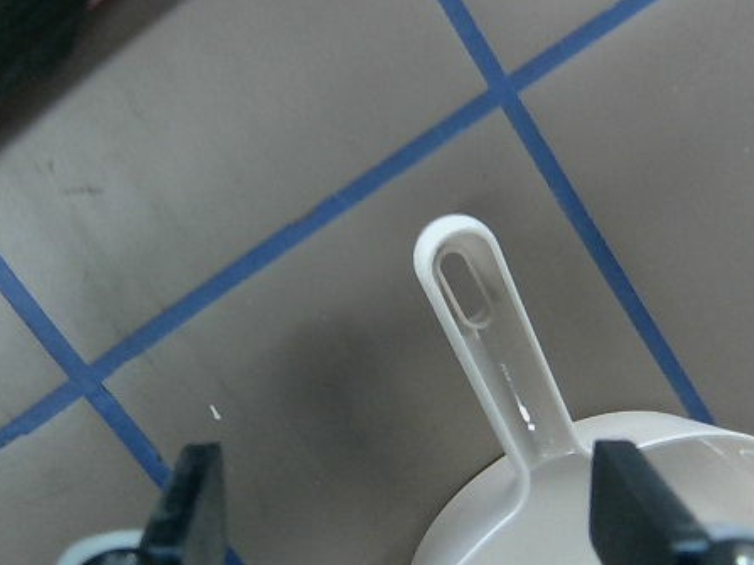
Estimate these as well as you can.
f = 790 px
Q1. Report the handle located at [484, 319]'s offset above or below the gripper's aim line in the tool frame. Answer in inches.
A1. down by 1.4 in

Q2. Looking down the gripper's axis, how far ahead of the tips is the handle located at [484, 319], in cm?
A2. roughly 22.6 cm

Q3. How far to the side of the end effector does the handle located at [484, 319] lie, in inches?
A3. right by 1.9 in

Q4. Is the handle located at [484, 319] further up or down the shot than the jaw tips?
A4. up

